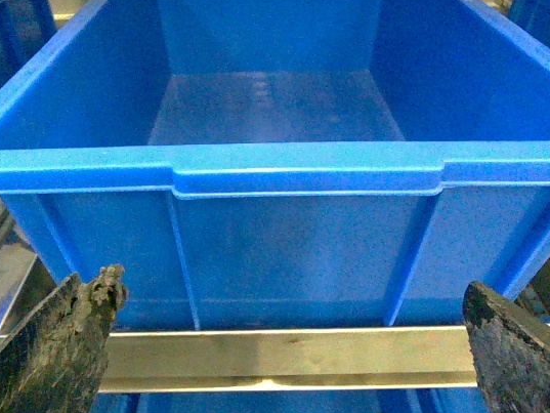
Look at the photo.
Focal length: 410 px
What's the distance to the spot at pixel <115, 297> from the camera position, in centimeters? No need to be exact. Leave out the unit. 10
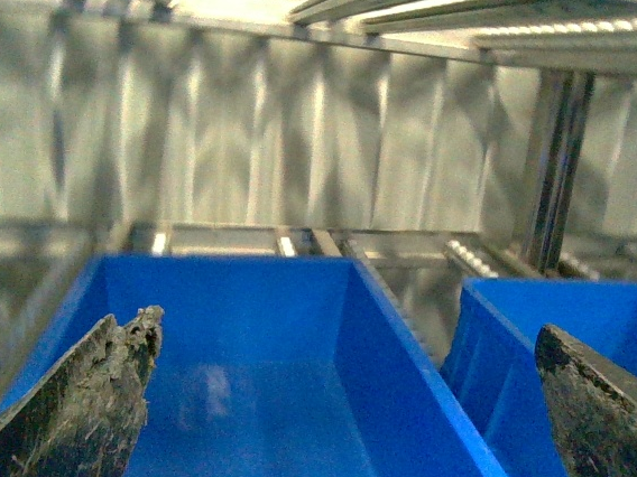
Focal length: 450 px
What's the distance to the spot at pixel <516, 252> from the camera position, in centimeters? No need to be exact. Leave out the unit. 109
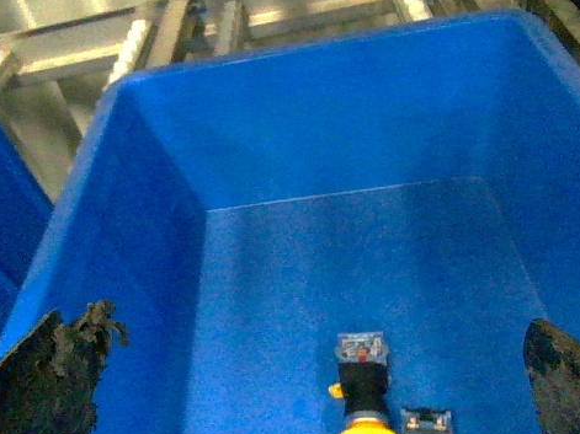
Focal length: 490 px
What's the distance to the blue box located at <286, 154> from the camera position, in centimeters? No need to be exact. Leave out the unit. 48
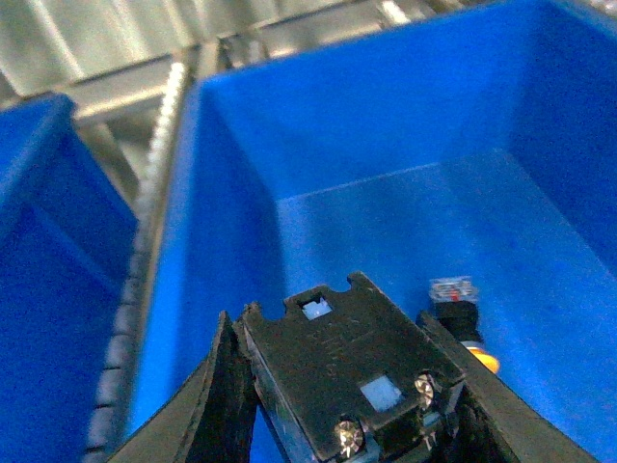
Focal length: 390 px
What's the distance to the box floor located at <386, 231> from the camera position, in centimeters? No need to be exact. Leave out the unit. 41
